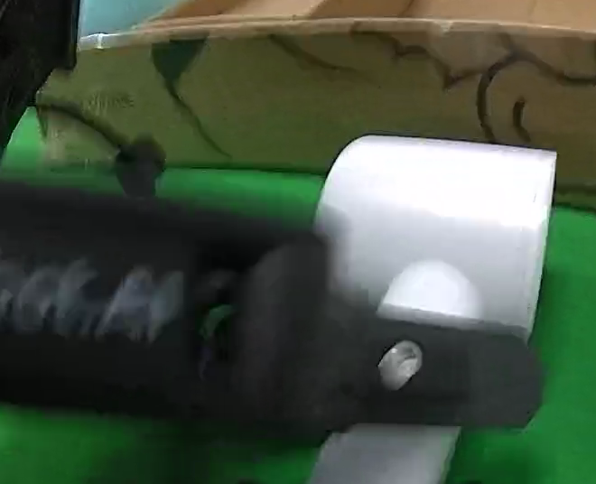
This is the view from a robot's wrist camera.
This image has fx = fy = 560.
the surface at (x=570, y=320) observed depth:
15.0 centimetres
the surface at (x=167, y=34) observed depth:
21.1 centimetres
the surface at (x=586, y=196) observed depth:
18.1 centimetres
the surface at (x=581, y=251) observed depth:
17.1 centimetres
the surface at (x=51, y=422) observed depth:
16.1 centimetres
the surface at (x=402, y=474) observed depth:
9.1 centimetres
